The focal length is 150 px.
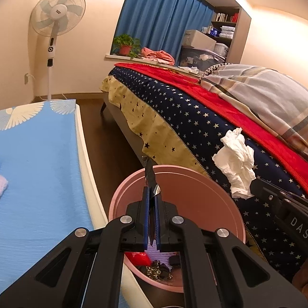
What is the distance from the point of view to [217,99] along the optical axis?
36.4 centimetres

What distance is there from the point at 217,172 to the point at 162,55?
1.70 metres

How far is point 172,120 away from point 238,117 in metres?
0.18

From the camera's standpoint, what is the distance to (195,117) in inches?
13.21

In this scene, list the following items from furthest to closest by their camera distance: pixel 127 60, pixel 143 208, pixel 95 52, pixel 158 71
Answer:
pixel 127 60 → pixel 95 52 → pixel 158 71 → pixel 143 208

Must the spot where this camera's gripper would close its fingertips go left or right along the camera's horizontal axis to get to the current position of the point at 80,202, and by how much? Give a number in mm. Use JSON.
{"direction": "left", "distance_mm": 99}

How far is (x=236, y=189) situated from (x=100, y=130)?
100.6 centimetres

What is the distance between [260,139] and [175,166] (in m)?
0.19

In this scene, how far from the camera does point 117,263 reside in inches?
1.82

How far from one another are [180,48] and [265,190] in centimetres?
264.0

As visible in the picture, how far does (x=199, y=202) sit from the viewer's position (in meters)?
0.32

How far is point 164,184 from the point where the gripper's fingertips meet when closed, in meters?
0.19

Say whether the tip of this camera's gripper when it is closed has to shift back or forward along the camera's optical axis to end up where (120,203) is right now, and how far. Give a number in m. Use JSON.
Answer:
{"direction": "forward", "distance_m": 0.099}

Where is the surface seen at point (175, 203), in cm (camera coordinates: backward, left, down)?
(-34.0, -5.2, 12.0)

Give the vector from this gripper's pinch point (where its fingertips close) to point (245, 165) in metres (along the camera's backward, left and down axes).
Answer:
(-0.019, -0.111, -0.022)

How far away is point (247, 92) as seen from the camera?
0.34 m

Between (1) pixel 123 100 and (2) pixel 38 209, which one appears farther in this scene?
(1) pixel 123 100

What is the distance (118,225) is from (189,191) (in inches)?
11.07

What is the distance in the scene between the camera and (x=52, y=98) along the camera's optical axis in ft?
3.50

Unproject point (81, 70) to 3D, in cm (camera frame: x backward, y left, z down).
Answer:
(-113.9, 71.7, -83.2)

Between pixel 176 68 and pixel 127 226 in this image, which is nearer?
pixel 127 226

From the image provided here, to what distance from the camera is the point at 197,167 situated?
1.120 feet

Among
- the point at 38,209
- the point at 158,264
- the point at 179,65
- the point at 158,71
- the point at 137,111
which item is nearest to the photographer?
the point at 38,209

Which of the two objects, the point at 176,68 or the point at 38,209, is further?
the point at 176,68

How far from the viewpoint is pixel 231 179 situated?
0.15 meters

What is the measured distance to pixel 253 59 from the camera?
1.81m

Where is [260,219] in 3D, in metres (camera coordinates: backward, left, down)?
(-0.205, -0.208, 0.126)
